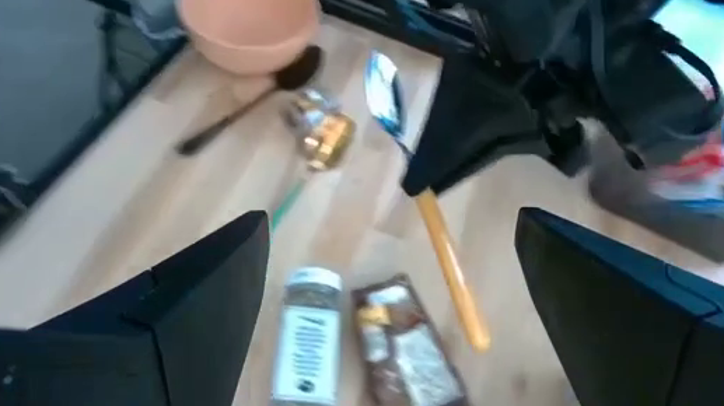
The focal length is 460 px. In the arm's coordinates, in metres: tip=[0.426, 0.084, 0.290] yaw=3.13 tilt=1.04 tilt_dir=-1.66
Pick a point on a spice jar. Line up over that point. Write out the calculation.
Spice jar: pixel (308, 354)
Where the gripper would land: below the picture
Gap right in the picture ≈ -0.011 m
Gap up in the picture ≈ 0.039 m
Picture right, in the arm's axes = (cos(yaw), sin(yaw)) = (cos(3.13), sin(3.13)) = (-1.000, 0.012)
Picture up, in the arm's axes = (-sin(yaw), cos(yaw)) = (-0.012, -1.000)
Move = gap right * picture right + gap up * picture up = -0.011 * (-1.000, 0.012) + 0.039 * (-0.012, -1.000) = (0.011, -0.039) m
Goal = tip + move = (0.426, 0.084) + (0.011, -0.039) = (0.437, 0.045) m
Distance to move = sqrt(0.011^2 + (-0.039)^2) = 0.041 m
Already lined up (within 0.02 m)? 0.041 >= 0.02, so no
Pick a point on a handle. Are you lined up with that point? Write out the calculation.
Handle: pixel (426, 200)
Where the gripper would land: below the picture
Gap right in the picture ≈ 0.043 m
Gap up in the picture ≈ 0.089 m
Picture right, in the arm's axes = (cos(yaw), sin(yaw)) = (cos(3.13), sin(3.13)) = (-1.000, 0.012)
Picture up, in the arm's axes = (-sin(yaw), cos(yaw)) = (-0.012, -1.000)
Move = gap right * picture right + gap up * picture up = 0.043 * (-1.000, 0.012) + 0.089 * (-0.012, -1.000) = (-0.044, -0.088) m
Goal = tip + move = (0.426, 0.084) + (-0.044, -0.088) = (0.382, -0.004) m
Distance to move = sqrt((-0.044)^2 + (-0.088)^2) = 0.098 m
Lined up (within 0.02 m)? 0.098 >= 0.02, so no
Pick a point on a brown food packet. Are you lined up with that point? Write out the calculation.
Brown food packet: pixel (416, 384)
Where the gripper would land: below the picture
Gap right in the picture ≈ 0.078 m
Gap up in the picture ≈ 0.032 m
Picture right, in the arm's axes = (cos(yaw), sin(yaw)) = (cos(3.13), sin(3.13)) = (-1.000, 0.012)
Picture up, in the arm's axes = (-sin(yaw), cos(yaw)) = (-0.012, -1.000)
Move = gap right * picture right + gap up * picture up = 0.078 * (-1.000, 0.012) + 0.032 * (-0.012, -1.000) = (-0.078, -0.031) m
Goal = tip + move = (0.426, 0.084) + (-0.078, -0.031) = (0.348, 0.053) m
Distance to move = sqrt((-0.078)^2 + (-0.031)^2) = 0.084 m
Lined up (within 0.02 m)? 0.084 >= 0.02, so no
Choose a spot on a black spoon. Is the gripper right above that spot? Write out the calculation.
Black spoon: pixel (298, 73)
Where the gripper would land: below the picture
Gap right in the picture ≈ -0.046 m
Gap up in the picture ≈ 0.354 m
Picture right, in the arm's axes = (cos(yaw), sin(yaw)) = (cos(3.13), sin(3.13)) = (-1.000, 0.012)
Picture up, in the arm's axes = (-sin(yaw), cos(yaw)) = (-0.012, -1.000)
Move = gap right * picture right + gap up * picture up = -0.046 * (-1.000, 0.012) + 0.354 * (-0.012, -1.000) = (0.042, -0.355) m
Goal = tip + move = (0.426, 0.084) + (0.042, -0.355) = (0.468, -0.271) m
Distance to move = sqrt(0.042^2 + (-0.355)^2) = 0.357 m
Lined up (within 0.02 m)? 0.357 >= 0.02, so no
